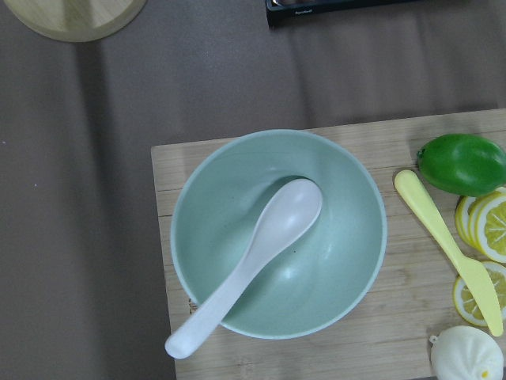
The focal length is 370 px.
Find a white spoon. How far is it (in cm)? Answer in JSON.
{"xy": [261, 252], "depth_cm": 25.4}
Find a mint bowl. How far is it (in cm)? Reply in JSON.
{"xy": [348, 238], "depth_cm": 26.3}
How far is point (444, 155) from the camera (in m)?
0.297
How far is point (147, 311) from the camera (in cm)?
34.2
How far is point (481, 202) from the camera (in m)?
0.321
